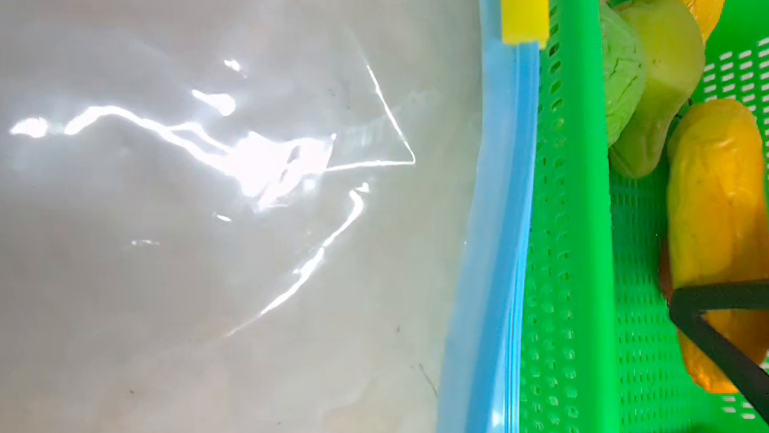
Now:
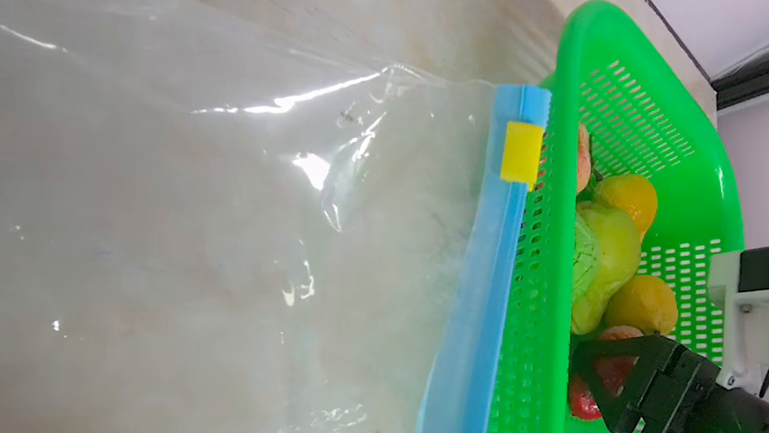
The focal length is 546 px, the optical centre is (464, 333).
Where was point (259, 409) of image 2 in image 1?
[244, 322]
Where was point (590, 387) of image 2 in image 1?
[658, 233]
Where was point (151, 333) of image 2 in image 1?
[87, 250]
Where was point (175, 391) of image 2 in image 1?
[134, 315]
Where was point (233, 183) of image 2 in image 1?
[153, 48]
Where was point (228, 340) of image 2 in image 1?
[188, 246]
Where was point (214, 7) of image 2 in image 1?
out of view
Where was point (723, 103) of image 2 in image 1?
out of view
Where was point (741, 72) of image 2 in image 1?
out of view
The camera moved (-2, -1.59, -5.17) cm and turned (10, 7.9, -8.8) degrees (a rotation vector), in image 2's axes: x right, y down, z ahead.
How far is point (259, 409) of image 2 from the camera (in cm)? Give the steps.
Same point in image 1: (244, 322)
Lens distortion: small
Without the rotation = (244, 322) rotated by (-10, -7.9, 8.8) degrees = (146, 378)
Parallax in x = 146 − 259 = -113 px
Pixels from centre = 146 − 464 = -318 px
Depth = (focal length × move right − pixels from centre × move ahead) ÷ parallax = (546 × (-2) − (-318) × (-5.17)) ÷ (-113) = (-1092 − 1644.06) ÷ (-113) = -2736.06 ÷ (-113) = 24.2 cm
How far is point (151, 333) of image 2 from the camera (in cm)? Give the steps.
Same point in image 1: (87, 250)
Lens distortion: small
Without the rotation = (87, 250) rotated by (-10, -7.9, 8.8) degrees = (-14, 274)
Parallax in x = -14 − 151 = -165 px
Pixels from centre = -14 − 464 = -478 px
Depth = (focal length × move right − pixels from centre × move ahead) ÷ parallax = (546 × (-2) − (-478) × (-5.17)) ÷ (-165) = (-1092 − 2471.26) ÷ (-165) = -3563.26 ÷ (-165) = 21.6 cm
